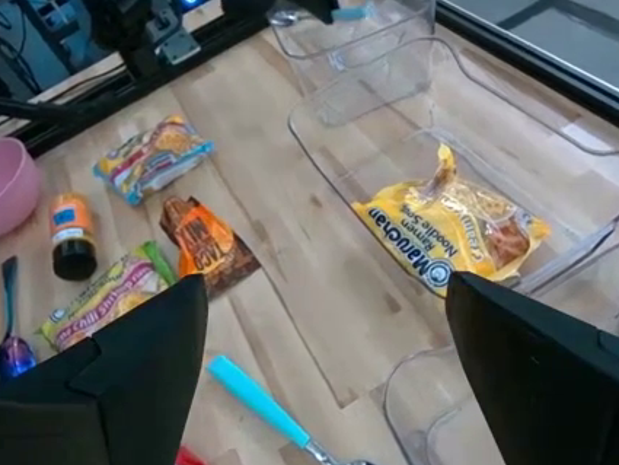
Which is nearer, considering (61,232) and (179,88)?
(61,232)

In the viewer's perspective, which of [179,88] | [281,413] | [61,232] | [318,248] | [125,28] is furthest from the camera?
[179,88]

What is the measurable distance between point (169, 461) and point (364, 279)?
1.177 ft

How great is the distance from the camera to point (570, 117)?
18.87 inches

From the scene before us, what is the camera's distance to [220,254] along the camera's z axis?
48.7 cm

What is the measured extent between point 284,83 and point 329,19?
0.134 m

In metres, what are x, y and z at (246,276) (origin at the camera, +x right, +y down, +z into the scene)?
(-0.063, 0.043, 0.473)

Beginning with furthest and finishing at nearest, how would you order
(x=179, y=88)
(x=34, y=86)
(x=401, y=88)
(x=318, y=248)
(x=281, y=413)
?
1. (x=34, y=86)
2. (x=179, y=88)
3. (x=401, y=88)
4. (x=318, y=248)
5. (x=281, y=413)

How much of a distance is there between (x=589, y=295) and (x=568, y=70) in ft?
0.844

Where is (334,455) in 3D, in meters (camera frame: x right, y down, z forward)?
(0.018, 0.166, 0.358)

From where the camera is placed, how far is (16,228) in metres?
0.616

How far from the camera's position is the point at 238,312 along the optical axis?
45.1 cm

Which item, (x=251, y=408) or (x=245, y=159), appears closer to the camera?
(x=251, y=408)

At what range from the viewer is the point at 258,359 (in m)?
0.419

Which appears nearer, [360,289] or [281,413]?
[281,413]

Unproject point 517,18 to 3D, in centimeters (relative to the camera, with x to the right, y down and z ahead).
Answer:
(85.0, -87.5, 193.2)

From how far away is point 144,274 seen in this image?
464 mm

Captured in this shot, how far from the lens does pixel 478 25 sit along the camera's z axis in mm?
586

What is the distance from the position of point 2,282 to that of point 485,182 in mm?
564

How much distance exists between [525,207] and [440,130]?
5.18 inches

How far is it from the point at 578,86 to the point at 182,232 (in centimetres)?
43.2

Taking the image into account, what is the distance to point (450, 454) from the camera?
33.8cm

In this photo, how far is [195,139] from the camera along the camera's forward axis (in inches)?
23.35
